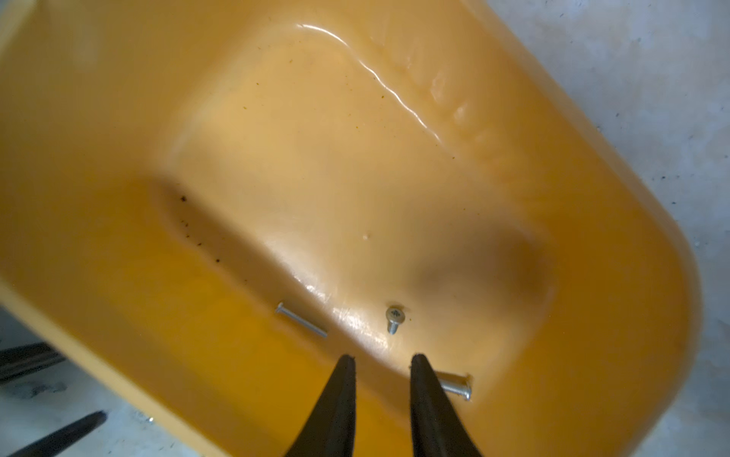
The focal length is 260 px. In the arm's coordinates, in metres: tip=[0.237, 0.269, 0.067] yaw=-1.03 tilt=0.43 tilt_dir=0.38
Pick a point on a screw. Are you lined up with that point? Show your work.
Screw: pixel (394, 315)
Going straight down, the gripper lands at: (363, 313)
Offset right in the image: about 0.018 m
Offset up in the image: about -0.001 m
Image right, in the arm's axes = (cos(yaw), sin(yaw)) = (cos(-1.03), sin(-1.03)) = (0.515, -0.857)
Image up, in the arm's axes = (-sin(yaw), cos(yaw)) = (0.857, 0.515)
Move = offset right * image right + offset up * image up = 0.018 * (0.515, -0.857) + (-0.001) * (0.857, 0.515) = (0.008, -0.016) m
Target = tip + move = (0.237, 0.269) + (0.008, -0.016) = (0.245, 0.253) m
Distance to move = sqrt(0.008^2 + (-0.016)^2) = 0.018 m
Lined up (within 0.02 m)? 0.018 < 0.02, so yes
